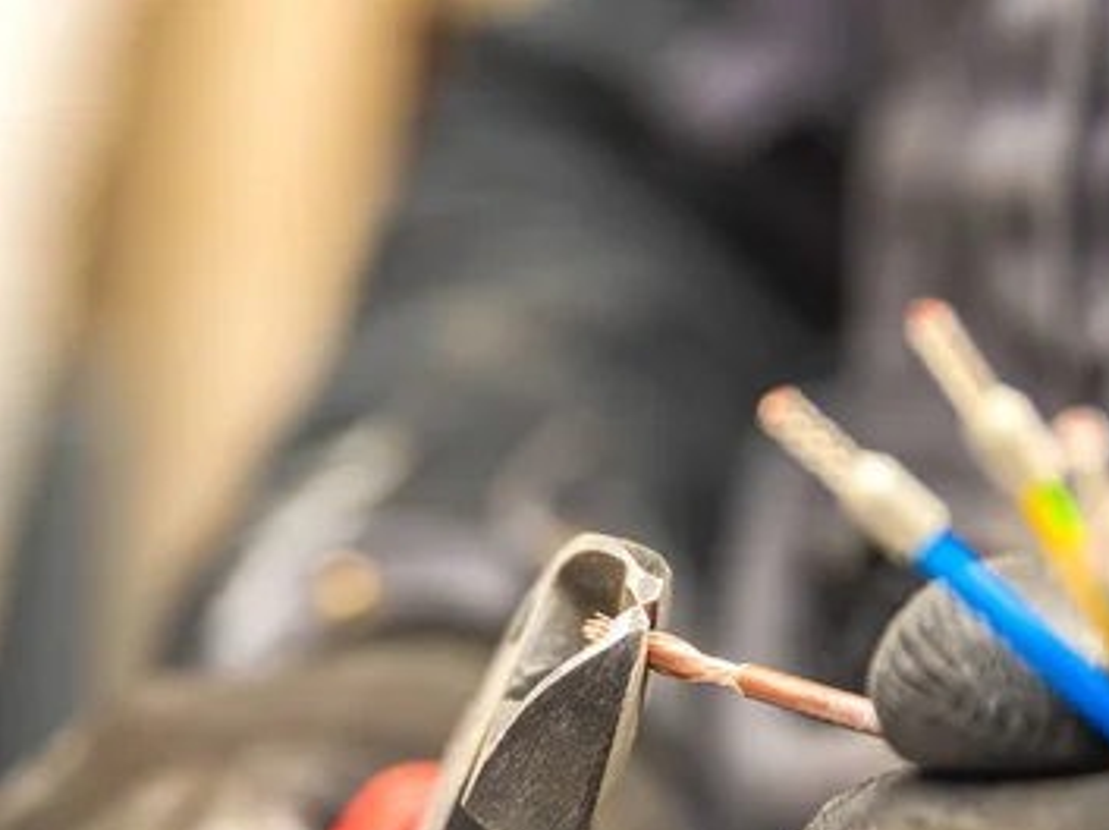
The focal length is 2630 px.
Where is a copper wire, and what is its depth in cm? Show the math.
Location: (752, 680)
Edges: (585, 627), (881, 727)
Apparent size = √((881 − 585)² + (727 − 627)²) = 312 px
True size ≈ 3.1 cm
Depth = focal length × true size ÷ apparent size = 2630 × 3.1 ÷ 312 = 26.1 cm
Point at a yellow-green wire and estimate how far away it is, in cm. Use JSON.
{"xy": [1072, 561], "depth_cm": 24.7}
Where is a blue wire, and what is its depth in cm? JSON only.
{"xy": [1038, 646], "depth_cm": 24.2}
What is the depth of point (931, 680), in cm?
25.0
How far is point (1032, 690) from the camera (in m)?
0.246
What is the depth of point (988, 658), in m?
0.246
